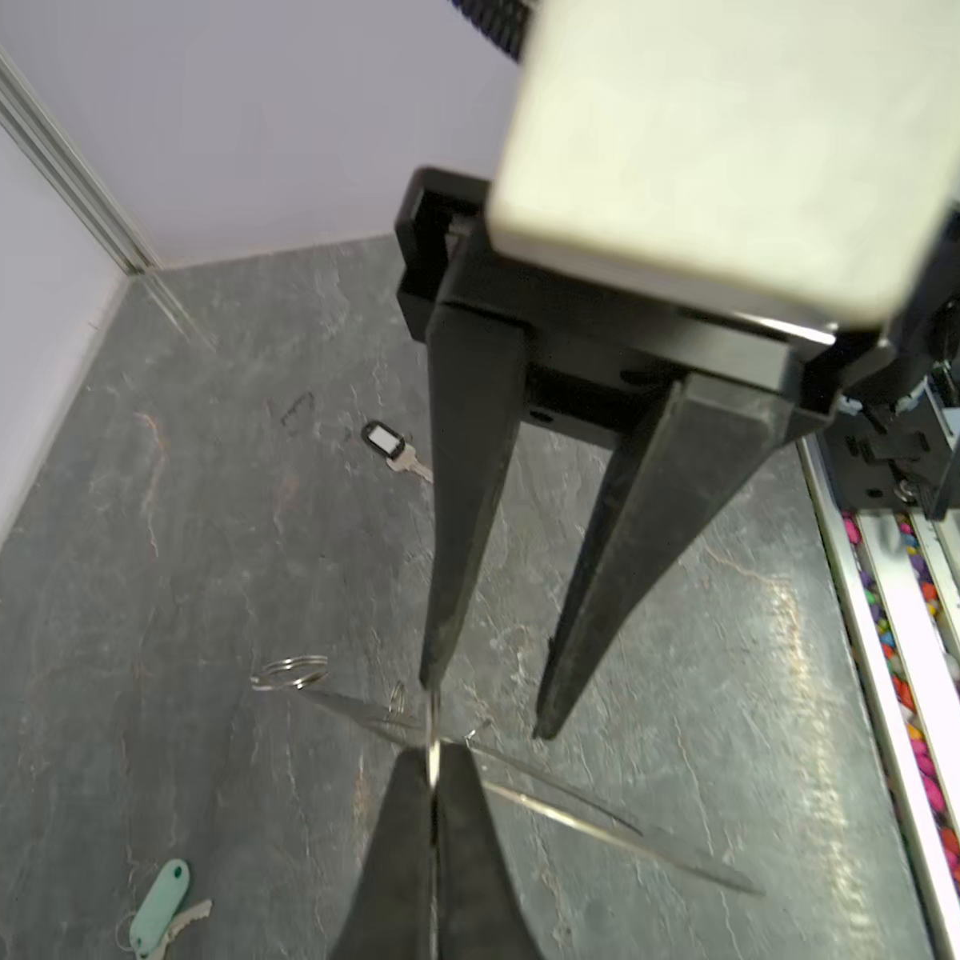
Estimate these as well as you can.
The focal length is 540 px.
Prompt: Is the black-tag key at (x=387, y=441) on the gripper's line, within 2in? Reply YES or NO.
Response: NO

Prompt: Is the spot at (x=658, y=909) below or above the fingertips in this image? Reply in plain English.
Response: The spot at (x=658, y=909) appears below the fingertips in the image.

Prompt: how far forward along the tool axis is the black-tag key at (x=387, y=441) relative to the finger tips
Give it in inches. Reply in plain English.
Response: Estimated 15.1in.

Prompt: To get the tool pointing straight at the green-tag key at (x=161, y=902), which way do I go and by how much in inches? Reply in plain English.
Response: The offset is 6.6in to the left and 11.9in down.

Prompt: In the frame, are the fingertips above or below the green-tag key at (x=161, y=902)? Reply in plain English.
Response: The fingertips appear above the green-tag key at (x=161, y=902) in the frame.

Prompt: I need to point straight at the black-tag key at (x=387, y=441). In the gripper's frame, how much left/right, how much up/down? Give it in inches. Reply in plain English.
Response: To line the gripper up with the black-tag key at (x=387, y=441) in its own frame, it should move 1.2in to the left and 4.2in down.

